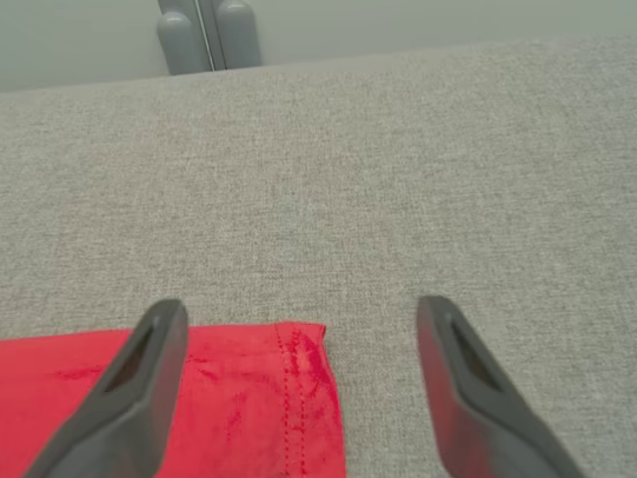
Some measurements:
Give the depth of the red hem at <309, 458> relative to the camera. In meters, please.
I'd say 0.171 m.
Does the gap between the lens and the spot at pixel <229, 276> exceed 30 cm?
nope
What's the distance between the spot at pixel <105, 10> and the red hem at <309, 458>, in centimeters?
Around 55.4 cm.
